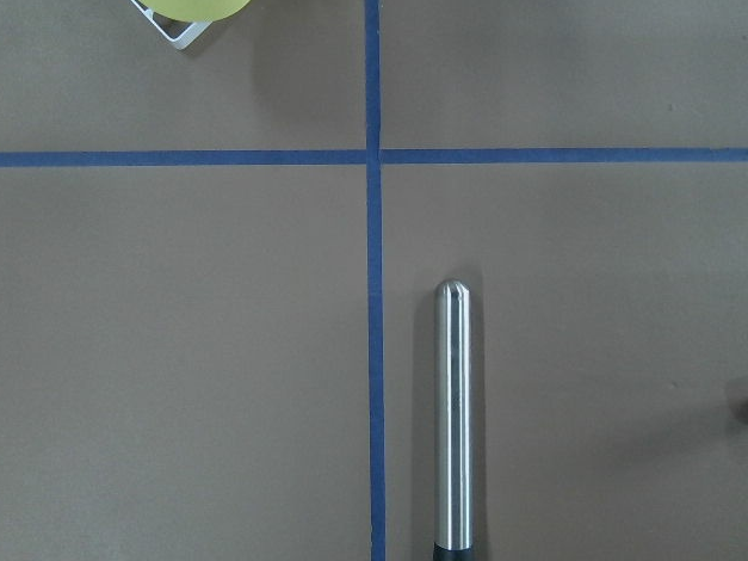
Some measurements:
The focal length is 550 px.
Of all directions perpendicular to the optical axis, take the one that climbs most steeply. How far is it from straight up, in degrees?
87°.
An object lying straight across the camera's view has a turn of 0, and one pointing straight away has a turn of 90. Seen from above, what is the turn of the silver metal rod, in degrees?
90°.
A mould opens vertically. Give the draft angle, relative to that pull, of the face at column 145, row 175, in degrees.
90°.
